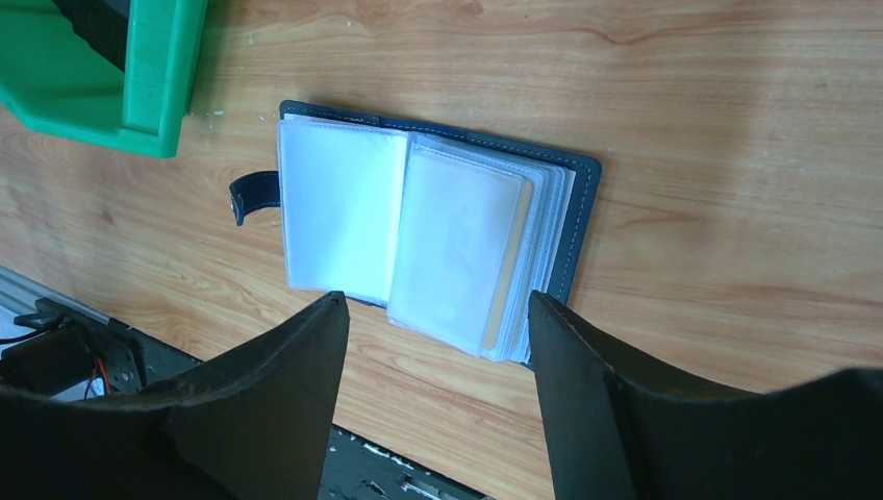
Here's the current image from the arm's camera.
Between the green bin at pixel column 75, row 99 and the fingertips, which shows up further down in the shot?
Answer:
In the shot, the fingertips appear further down.
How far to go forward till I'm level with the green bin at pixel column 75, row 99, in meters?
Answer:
Around 0.142 meters forward.
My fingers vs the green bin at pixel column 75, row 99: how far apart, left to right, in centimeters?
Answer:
Should be 20.0 centimeters left.
